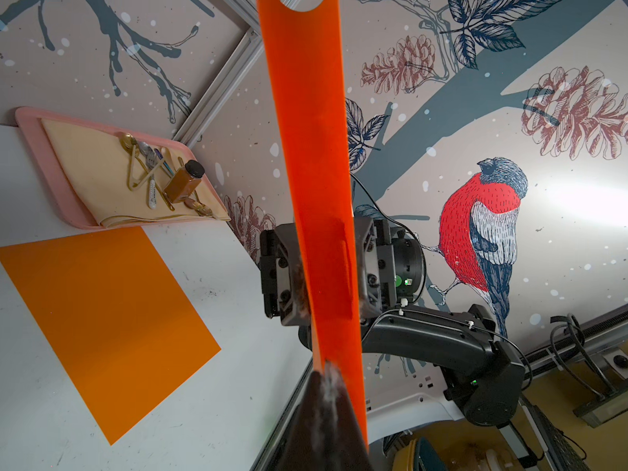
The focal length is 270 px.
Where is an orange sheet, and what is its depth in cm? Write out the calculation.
Pixel: (126, 332)
Edges: (69, 237), (165, 397)
Apparent span = √((165 − 69)² + (397 − 237)²) = 187 px
Actual span ≈ 29.2 cm
Distance from the camera = focal length × actual span ÷ apparent span = 270 × 29.2 ÷ 187 = 42.2 cm
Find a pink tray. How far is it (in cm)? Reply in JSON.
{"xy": [71, 208], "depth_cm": 46.0}
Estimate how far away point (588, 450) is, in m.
0.658
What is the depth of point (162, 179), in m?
0.662
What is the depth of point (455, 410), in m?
0.366
